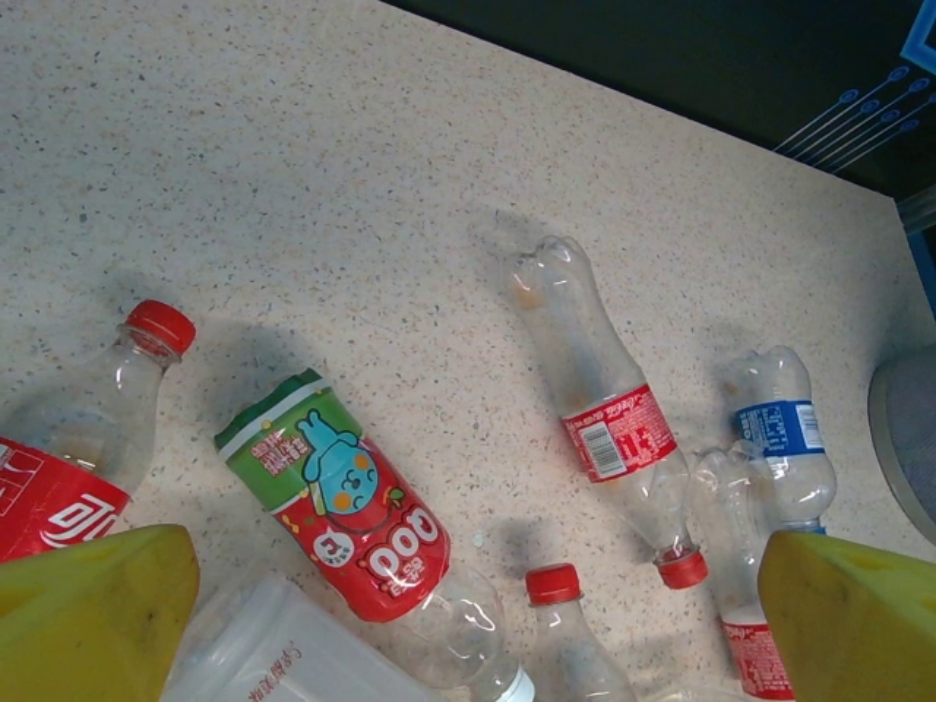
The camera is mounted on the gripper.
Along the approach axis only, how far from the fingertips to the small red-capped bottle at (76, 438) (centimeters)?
11.9 cm
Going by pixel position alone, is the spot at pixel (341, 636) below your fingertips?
yes
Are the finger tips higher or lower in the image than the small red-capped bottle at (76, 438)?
lower
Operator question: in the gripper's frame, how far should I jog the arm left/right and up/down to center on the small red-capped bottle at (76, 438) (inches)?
left by 6.5 in, down by 2.5 in
